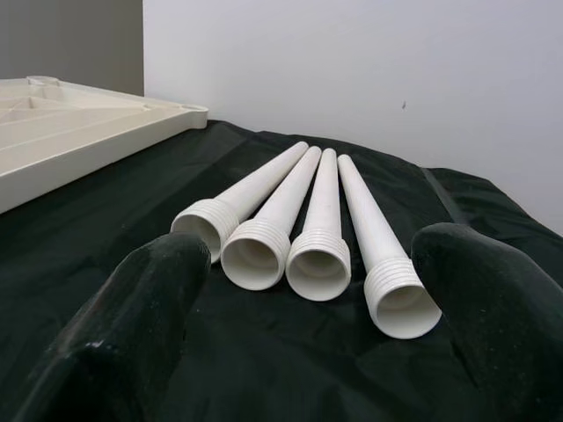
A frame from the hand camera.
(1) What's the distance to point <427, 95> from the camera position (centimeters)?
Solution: 67.7
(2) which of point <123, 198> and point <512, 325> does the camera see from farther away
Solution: point <123, 198>
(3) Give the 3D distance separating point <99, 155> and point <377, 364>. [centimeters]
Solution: 39.7
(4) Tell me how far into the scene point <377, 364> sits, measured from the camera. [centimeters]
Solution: 21.4
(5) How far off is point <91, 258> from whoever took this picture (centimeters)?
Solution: 27.3
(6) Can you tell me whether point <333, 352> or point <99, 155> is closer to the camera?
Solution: point <333, 352>
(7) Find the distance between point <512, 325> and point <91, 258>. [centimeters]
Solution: 28.1
